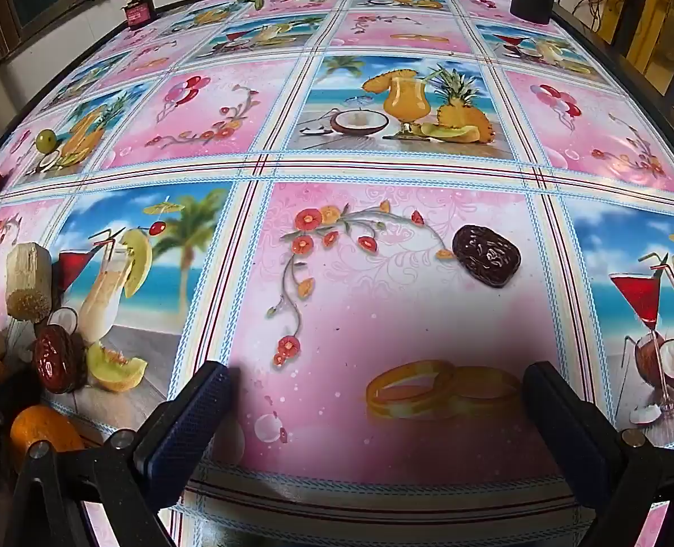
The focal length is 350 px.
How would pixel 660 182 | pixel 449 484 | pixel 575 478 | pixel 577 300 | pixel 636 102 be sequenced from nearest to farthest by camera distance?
pixel 575 478 < pixel 449 484 < pixel 577 300 < pixel 660 182 < pixel 636 102

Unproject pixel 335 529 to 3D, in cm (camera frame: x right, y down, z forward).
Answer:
(-0.3, 8.0, 8.8)

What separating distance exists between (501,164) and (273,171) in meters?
0.120

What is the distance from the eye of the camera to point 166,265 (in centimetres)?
14.9

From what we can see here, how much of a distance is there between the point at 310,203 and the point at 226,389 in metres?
0.090

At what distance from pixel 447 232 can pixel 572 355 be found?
0.242ft

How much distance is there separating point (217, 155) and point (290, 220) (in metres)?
0.074

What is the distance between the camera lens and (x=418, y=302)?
0.128 meters

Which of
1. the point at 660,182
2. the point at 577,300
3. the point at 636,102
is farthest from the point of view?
the point at 636,102

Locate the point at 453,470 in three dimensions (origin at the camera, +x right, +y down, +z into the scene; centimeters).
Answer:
(3.5, 6.3, 9.4)

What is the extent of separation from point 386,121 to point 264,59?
14.9cm

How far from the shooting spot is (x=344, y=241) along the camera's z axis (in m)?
0.145

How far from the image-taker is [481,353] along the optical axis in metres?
0.114

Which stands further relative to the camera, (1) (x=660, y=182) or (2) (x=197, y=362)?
(1) (x=660, y=182)

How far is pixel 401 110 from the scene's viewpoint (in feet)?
0.640

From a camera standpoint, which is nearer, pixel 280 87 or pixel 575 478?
pixel 575 478

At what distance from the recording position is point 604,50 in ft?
0.852

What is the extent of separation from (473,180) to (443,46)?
18.2 cm

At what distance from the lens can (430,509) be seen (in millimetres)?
87

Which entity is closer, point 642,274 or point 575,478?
point 575,478

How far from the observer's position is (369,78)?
8.63 inches

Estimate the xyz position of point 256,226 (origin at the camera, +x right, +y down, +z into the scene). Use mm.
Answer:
(-37, -21, 155)

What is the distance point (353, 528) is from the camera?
0.285ft
